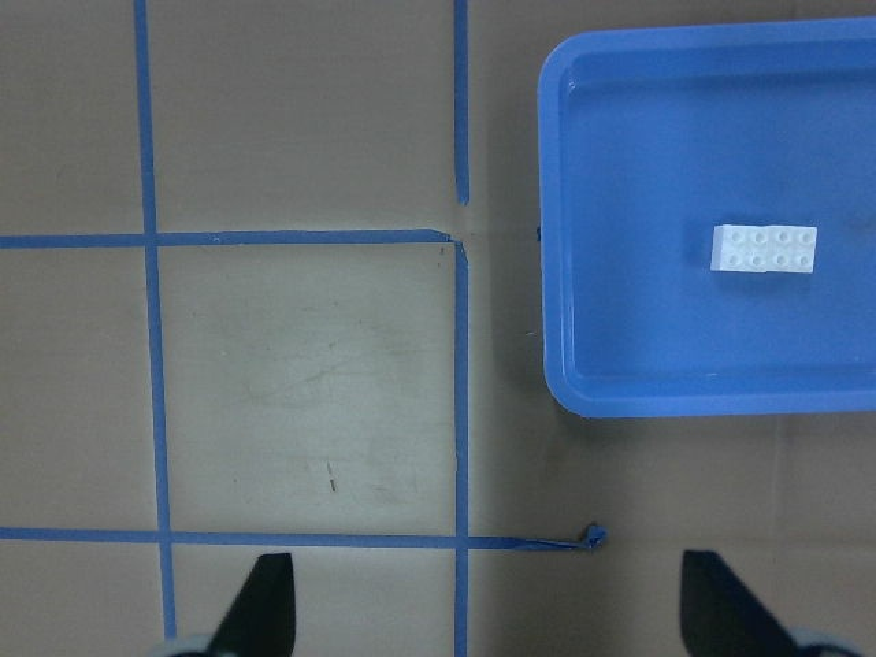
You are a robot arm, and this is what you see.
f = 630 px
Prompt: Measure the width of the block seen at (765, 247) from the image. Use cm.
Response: I'd estimate 3 cm.

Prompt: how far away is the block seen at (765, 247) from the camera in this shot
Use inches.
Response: Approximately 18 in.

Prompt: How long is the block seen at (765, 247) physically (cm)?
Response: Probably 7 cm.

